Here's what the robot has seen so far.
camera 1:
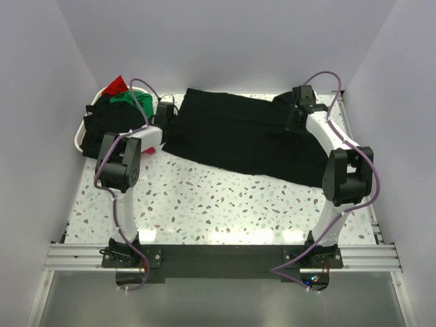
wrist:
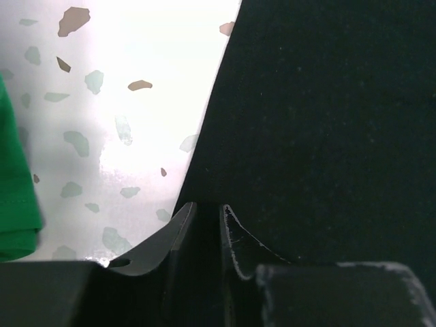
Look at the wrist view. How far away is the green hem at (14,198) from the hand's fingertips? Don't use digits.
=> one hundred two millimetres
